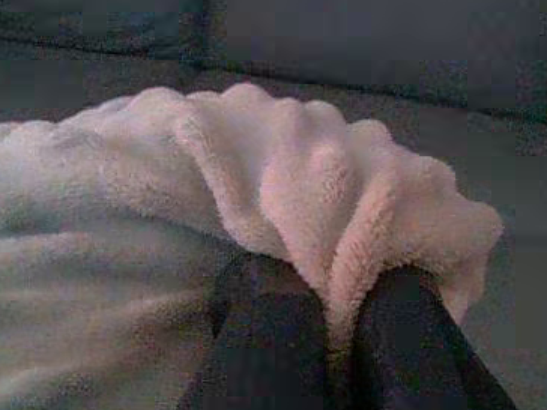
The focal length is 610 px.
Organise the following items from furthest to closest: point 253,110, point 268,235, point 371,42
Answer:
point 371,42 → point 253,110 → point 268,235

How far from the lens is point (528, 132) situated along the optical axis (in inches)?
32.92

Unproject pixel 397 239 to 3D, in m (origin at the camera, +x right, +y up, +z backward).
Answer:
(0.017, -0.005, -0.084)

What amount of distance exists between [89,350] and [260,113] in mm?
49

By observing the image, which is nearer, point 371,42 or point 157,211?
point 157,211

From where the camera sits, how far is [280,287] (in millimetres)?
78

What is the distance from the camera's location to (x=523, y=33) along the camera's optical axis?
854 mm

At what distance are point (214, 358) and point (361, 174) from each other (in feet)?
0.13

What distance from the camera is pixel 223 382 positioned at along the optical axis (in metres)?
0.06

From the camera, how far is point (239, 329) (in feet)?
0.23

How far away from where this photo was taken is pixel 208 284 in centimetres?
10.3

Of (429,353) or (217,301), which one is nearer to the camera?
(429,353)

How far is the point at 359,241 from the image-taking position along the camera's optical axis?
0.265 feet

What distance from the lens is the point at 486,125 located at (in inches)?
33.14

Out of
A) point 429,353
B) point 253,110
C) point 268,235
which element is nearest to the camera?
point 429,353

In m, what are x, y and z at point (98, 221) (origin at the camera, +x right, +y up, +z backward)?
(-0.029, -0.003, -0.101)

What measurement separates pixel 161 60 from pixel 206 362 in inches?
36.35

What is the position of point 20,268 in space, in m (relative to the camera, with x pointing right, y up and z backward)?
(-0.040, -0.010, -0.098)

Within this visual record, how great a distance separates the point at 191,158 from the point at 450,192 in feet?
0.14

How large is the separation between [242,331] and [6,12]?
100.8cm

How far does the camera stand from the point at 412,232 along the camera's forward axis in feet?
0.28

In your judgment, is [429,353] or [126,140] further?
[126,140]
